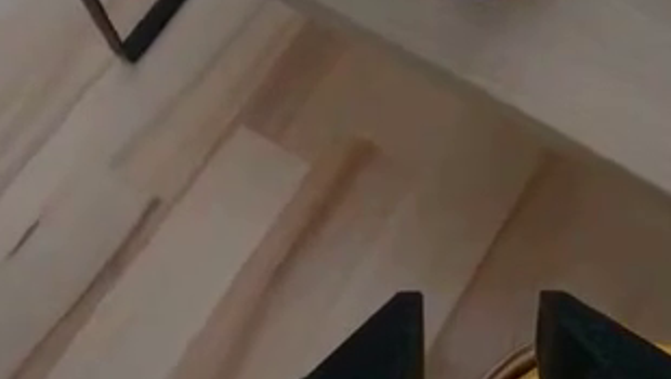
In terms of distance to the camera, between the surface at x=643, y=48 and the surface at x=102, y=345 the larger belongs to the surface at x=102, y=345.
The surface at x=568, y=243 appears at a camera distance of 33.1 centimeters.
The camera sees the surface at x=596, y=191 at a depth of 33.9 centimeters.
